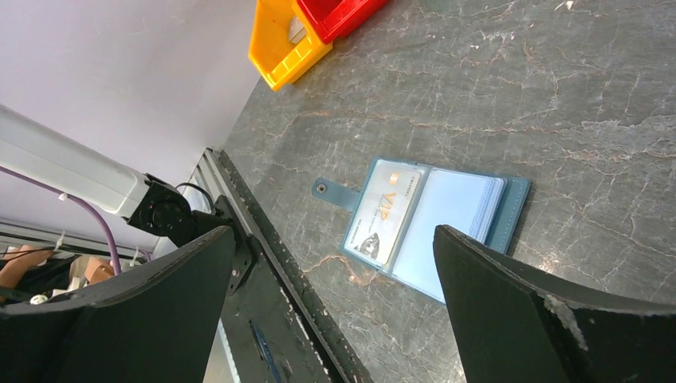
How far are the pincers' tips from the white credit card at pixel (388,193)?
~17.8 centimeters.
